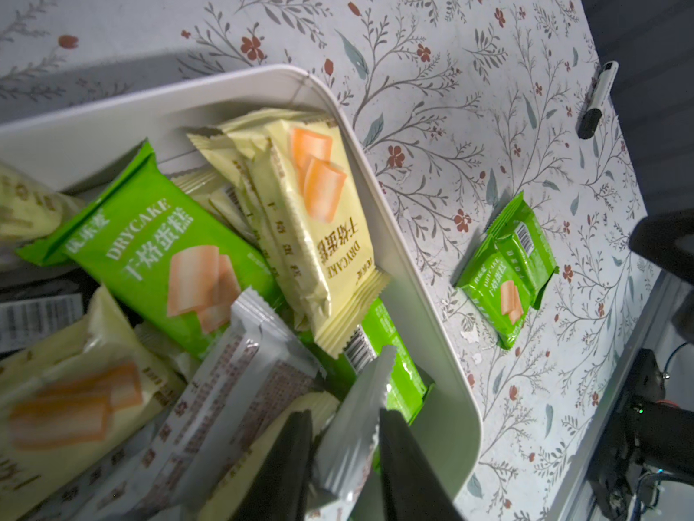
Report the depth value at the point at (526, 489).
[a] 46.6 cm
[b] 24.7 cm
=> [b] 24.7 cm
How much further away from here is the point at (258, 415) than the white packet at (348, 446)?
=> 2.2 cm.
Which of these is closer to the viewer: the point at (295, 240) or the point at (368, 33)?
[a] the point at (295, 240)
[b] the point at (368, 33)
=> [a] the point at (295, 240)
